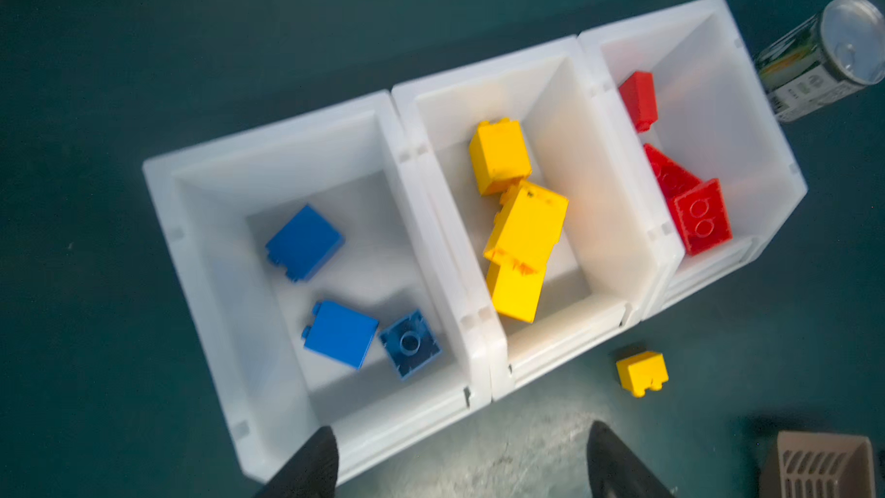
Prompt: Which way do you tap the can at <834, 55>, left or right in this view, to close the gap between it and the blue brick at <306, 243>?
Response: Left.

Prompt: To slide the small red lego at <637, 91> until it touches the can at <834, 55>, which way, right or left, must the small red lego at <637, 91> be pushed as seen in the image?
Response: Right.

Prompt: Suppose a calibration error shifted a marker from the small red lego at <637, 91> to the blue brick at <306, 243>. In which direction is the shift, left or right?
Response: Left.

